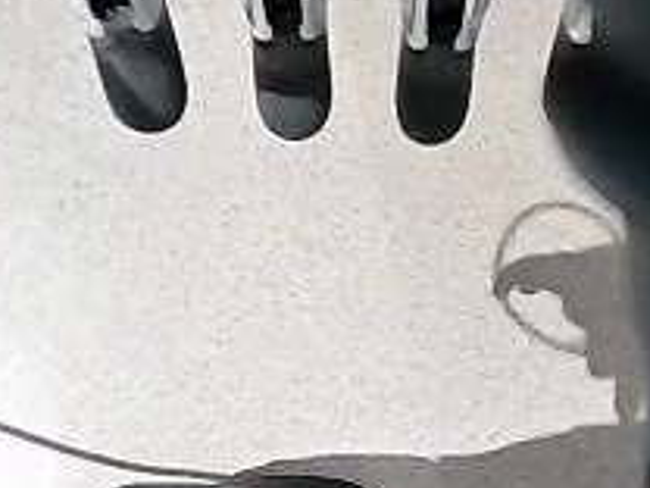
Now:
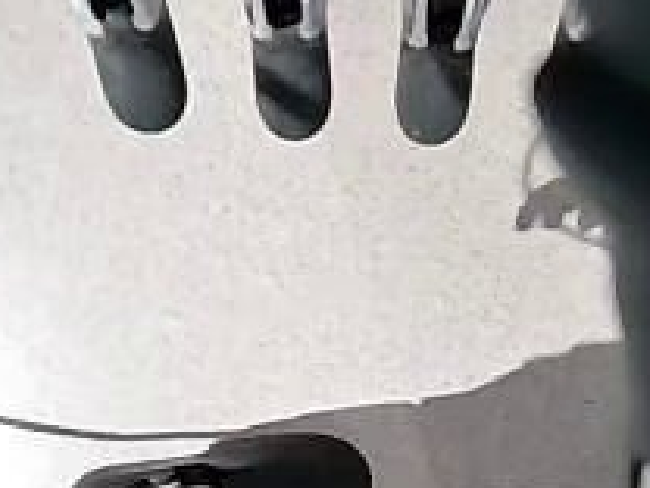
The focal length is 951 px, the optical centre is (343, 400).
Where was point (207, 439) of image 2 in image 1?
[226, 476]
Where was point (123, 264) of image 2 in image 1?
[173, 289]
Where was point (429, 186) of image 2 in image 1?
[475, 247]
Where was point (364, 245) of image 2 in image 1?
[407, 296]
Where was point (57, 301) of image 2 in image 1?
[106, 318]
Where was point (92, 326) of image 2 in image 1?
[136, 346]
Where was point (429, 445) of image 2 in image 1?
out of view
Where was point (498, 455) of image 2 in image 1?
out of view
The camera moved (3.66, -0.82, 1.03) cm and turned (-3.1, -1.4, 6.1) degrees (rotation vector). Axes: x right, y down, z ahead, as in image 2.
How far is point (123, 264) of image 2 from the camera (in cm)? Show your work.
Same point in image 1: (173, 289)
Lens distortion: small
With the camera's turn undone = (173, 289) rotated by (3.1, 1.4, -6.1) degrees = (182, 255)
Parallax in x = 182 - 123 = 59 px
Pixels from centre = 182 - 343 = -161 px
Depth = (focal length * move right - pixels from centre * move ahead) / parallax = (951 * 3.66 - (-161) * 1.03) / 59 = (3480.66 - (-165.83)) / 59 = 3646.49 / 59 = 61.8 cm
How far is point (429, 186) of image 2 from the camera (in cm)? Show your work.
Same point in image 1: (475, 247)
Lens distortion: small
With the camera's turn undone = (475, 247) rotated by (3.1, 1.4, -6.1) degrees = (480, 178)
Parallax in x = 480 - 429 = 51 px
Pixels from centre = 480 - 343 = 137 px
Depth = (focal length * move right - pixels from centre * move ahead) / parallax = (951 * 3.66 - 137 * 1.03) / 51 = (3480.66 - 141.11) / 51 = 3339.55 / 51 = 65.5 cm
